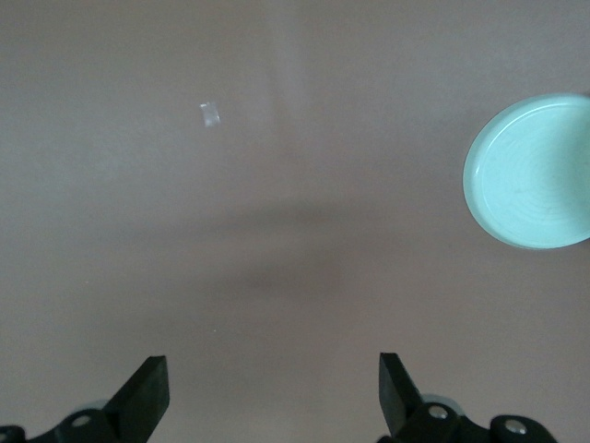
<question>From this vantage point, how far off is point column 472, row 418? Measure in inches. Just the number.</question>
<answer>19.5</answer>
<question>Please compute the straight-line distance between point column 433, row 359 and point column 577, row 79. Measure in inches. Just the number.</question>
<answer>14.8</answer>
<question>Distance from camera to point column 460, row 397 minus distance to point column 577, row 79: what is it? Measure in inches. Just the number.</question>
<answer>4.2</answer>
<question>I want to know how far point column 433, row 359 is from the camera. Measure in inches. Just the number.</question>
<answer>19.2</answer>
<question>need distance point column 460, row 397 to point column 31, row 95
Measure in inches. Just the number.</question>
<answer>29.6</answer>
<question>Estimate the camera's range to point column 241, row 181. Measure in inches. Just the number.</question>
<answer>19.1</answer>
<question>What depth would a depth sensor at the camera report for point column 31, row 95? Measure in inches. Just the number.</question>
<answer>20.5</answer>
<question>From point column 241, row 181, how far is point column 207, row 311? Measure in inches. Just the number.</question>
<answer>8.2</answer>
